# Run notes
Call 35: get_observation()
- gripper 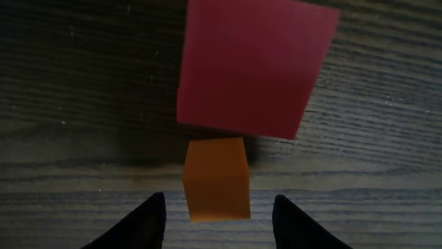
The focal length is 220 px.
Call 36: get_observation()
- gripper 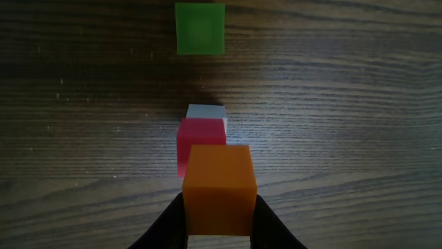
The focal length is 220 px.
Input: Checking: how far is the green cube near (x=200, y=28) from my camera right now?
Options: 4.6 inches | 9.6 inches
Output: 4.6 inches
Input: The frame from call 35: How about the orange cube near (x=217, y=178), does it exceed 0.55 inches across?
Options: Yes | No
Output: Yes
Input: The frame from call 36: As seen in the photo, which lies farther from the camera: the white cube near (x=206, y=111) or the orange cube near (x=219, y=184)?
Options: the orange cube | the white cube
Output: the white cube
